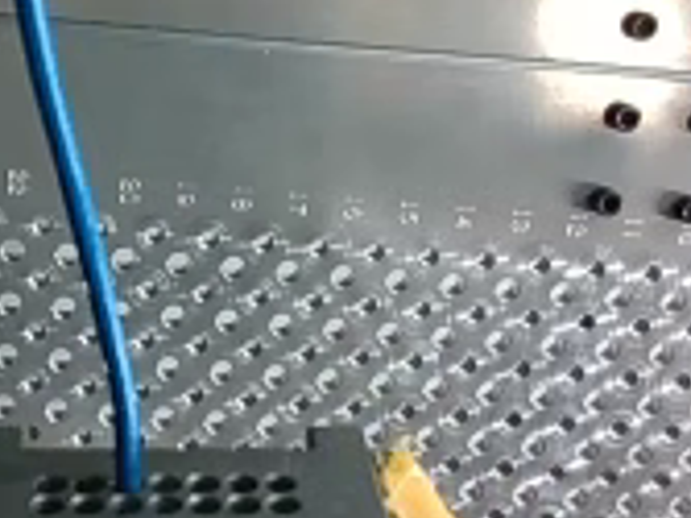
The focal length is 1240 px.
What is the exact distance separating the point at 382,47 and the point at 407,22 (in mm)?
11

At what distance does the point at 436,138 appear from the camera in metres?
0.448

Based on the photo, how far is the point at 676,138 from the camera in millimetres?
462

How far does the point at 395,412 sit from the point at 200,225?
0.103 metres

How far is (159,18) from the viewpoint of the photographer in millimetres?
421

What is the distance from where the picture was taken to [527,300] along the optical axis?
469 millimetres

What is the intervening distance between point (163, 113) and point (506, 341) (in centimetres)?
15.2

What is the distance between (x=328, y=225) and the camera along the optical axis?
17.71 inches

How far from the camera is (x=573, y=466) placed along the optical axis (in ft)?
1.609

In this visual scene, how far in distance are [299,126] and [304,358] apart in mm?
86

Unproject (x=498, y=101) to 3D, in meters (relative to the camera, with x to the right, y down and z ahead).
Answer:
(0.052, -0.054, 0.448)

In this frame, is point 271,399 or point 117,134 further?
point 271,399

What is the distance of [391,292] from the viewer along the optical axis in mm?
460

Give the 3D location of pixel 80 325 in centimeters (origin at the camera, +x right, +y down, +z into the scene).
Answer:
(-9.6, 2.4, 44.4)

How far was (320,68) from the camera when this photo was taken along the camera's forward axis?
43.4cm

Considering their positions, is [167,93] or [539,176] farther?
[539,176]

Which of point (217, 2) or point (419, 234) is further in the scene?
point (419, 234)
